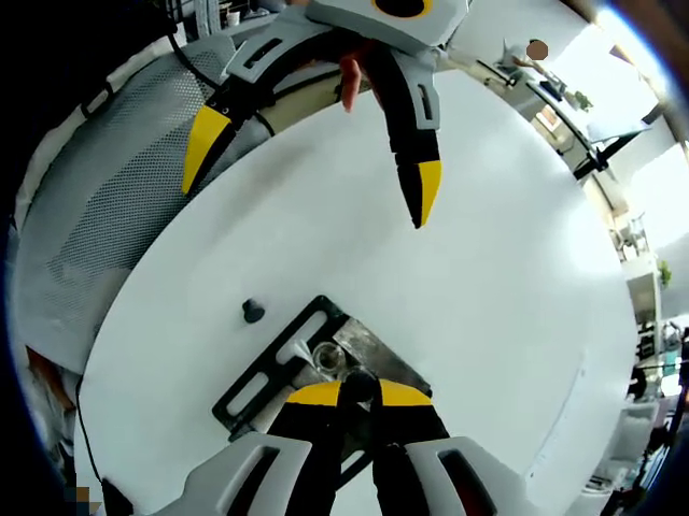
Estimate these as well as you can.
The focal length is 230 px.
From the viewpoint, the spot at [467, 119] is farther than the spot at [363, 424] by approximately 16.2 centimetres.
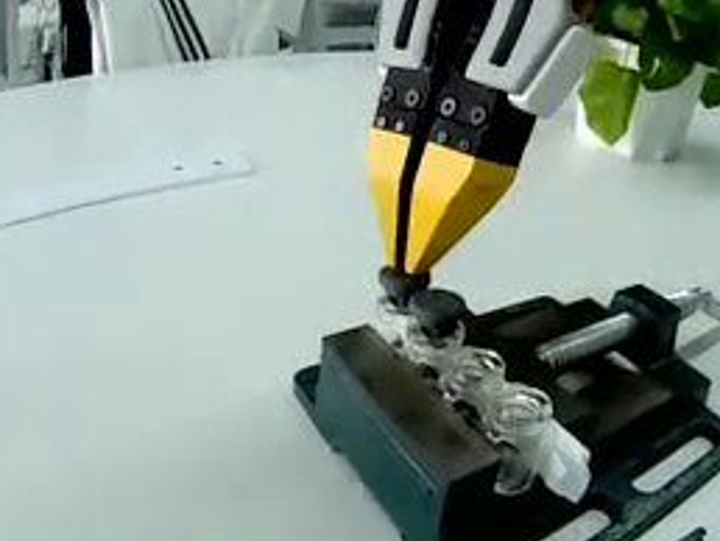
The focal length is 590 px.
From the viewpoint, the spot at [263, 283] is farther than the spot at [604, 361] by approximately 9.9 centimetres.
